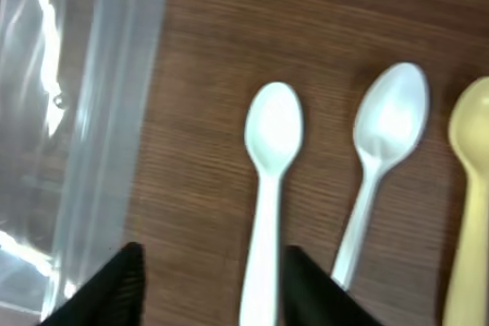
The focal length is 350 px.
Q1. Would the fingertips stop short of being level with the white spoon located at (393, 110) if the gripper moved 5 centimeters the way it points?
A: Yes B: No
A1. A: Yes

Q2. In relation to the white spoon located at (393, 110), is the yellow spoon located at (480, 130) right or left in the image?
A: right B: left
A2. A: right

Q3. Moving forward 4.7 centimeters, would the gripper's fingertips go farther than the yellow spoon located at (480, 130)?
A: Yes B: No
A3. B: No

